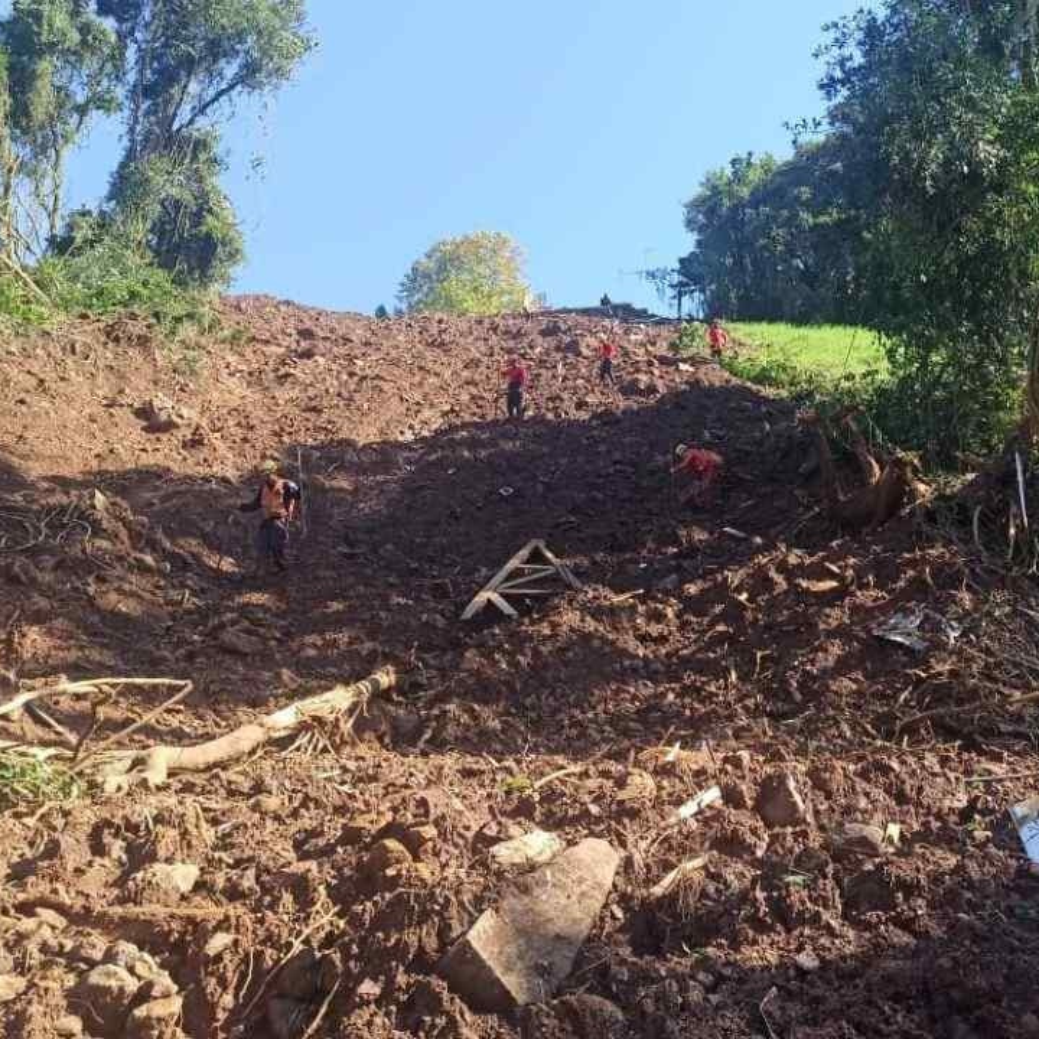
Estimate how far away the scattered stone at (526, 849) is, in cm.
468.0
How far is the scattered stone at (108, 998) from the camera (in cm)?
404.7
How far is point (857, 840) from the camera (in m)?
4.832
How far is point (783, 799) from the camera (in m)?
5.215
